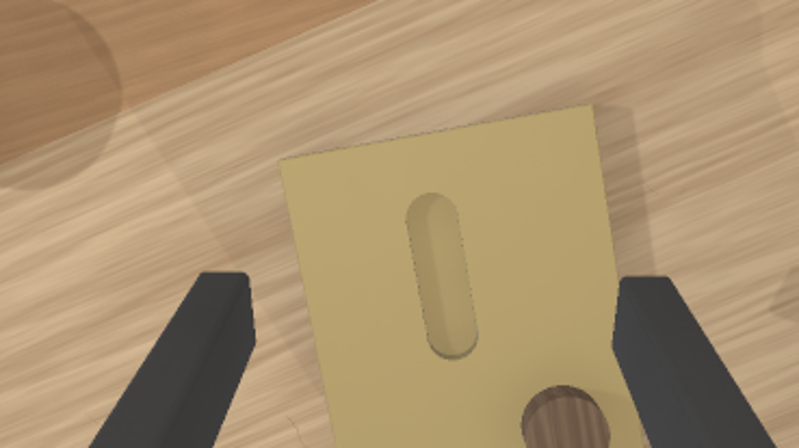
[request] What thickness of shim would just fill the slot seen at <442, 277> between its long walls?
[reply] 16 millimetres
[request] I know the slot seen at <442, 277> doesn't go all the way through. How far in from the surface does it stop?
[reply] 5 millimetres
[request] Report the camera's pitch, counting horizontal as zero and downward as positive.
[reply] 81 degrees
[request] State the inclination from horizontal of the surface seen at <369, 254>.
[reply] 0 degrees
